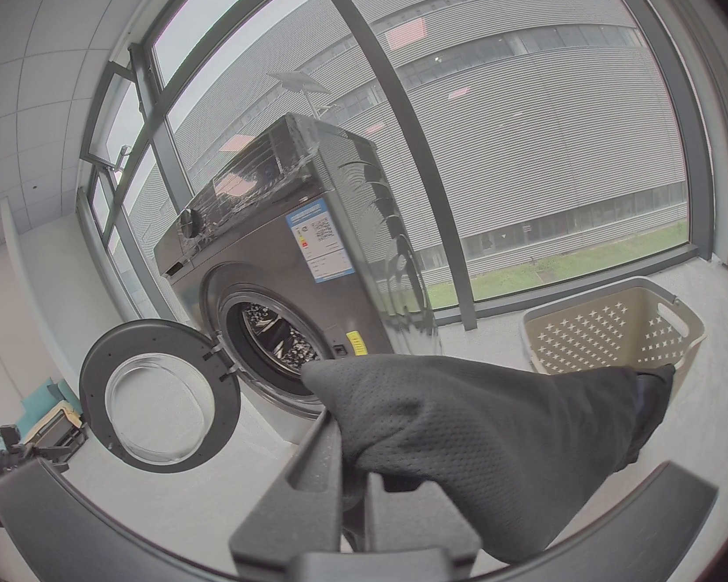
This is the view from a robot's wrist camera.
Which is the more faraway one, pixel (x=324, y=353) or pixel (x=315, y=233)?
Pixel (x=324, y=353)

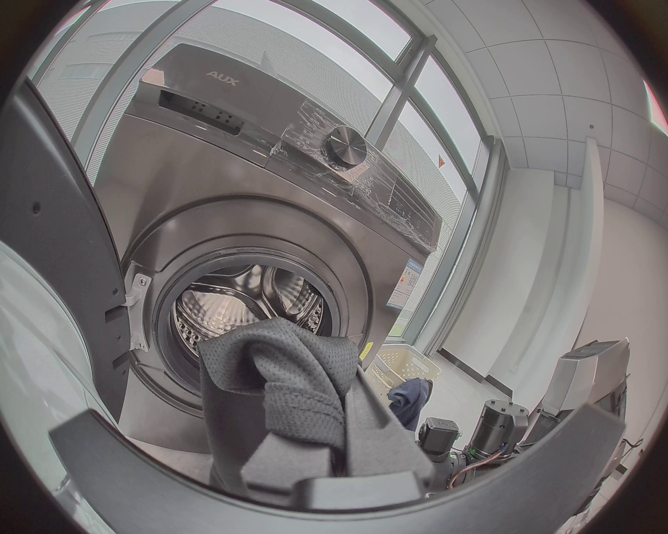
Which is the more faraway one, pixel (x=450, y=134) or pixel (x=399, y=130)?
Pixel (x=450, y=134)

